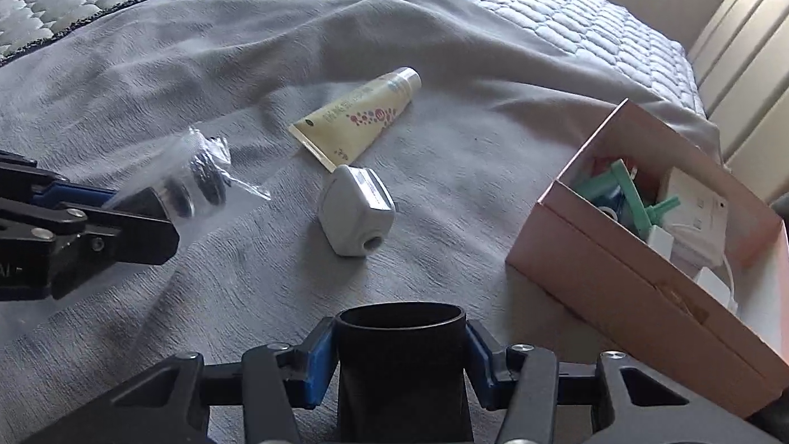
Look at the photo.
Measured side to side, is the white charger located at column 357, row 209 larger than 2 cm?

yes

which one closer to camera, the grey blanket located at column 114, row 86 or the pink box located at column 634, row 282?

the pink box

What is the true 3D distance from the black tube located at column 400, row 366 to the grey blanket located at column 114, row 86?

30.2 cm

How far off is the black tube located at column 400, row 366 from whoever took this picture?

11.0 cm

How far apart, point to point, are the yellow cream tube located at column 357, row 117 and the pink box located at column 634, row 282?

20.3 cm

Can you tell how far the yellow cream tube located at column 357, row 117 is from the camera?

27.9 cm

